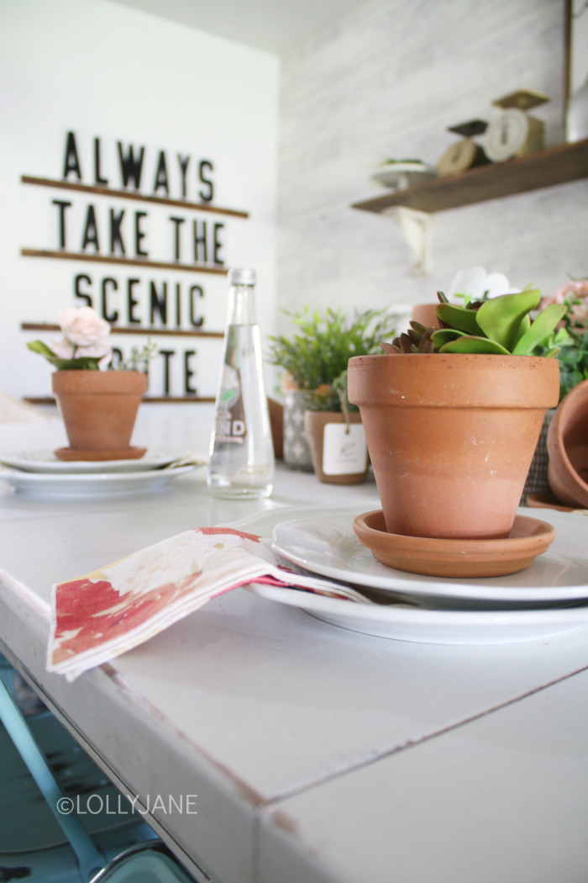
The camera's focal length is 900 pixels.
[INFO] depth to the glass water bottle: 826 millimetres
[INFO] depth to the small gray pot at [296, 431]: 1039 millimetres
[INFO] the faux floral arrangement at [87, 345] distance from lens: 921 millimetres
[INFO] the plant pot drainage saucer at [456, 550] camera depth: 458 millimetres
[INFO] less depth (the terracotta pot at [452, 436] vs point [410, 754]): point [410, 754]
